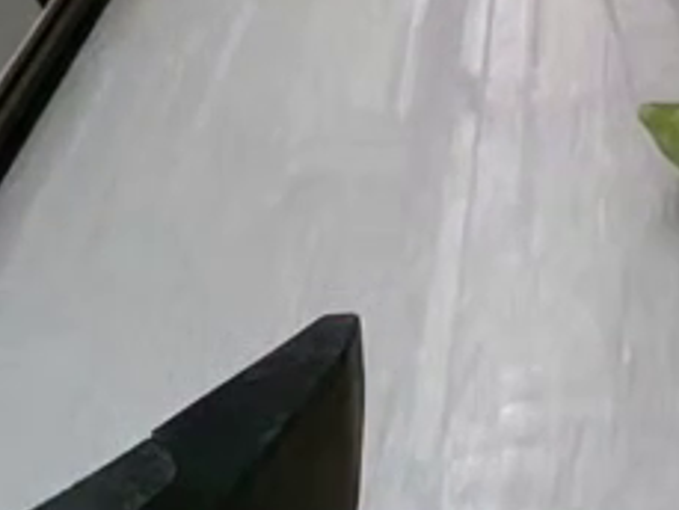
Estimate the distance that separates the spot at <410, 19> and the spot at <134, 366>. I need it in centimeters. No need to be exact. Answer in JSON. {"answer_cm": 24}
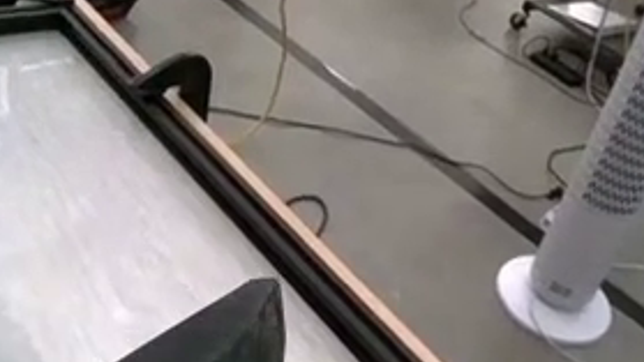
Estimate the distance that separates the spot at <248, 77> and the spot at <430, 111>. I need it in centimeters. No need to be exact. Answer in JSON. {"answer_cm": 66}
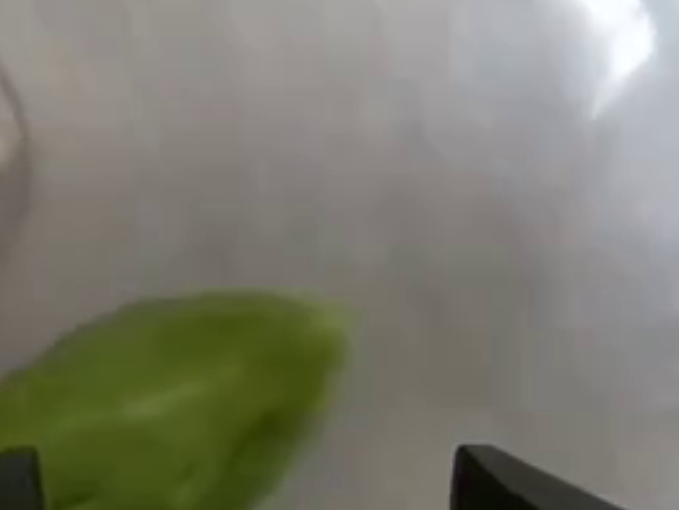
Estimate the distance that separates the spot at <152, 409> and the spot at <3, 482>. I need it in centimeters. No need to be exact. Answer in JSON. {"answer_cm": 7}
